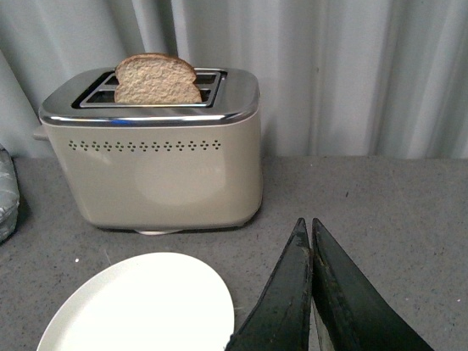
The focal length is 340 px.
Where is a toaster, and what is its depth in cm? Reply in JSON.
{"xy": [153, 152], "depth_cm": 37.6}
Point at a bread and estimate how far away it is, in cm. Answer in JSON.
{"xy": [158, 80], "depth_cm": 39.1}
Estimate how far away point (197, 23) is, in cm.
52.5
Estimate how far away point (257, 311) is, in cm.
6.4
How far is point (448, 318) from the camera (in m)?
0.357
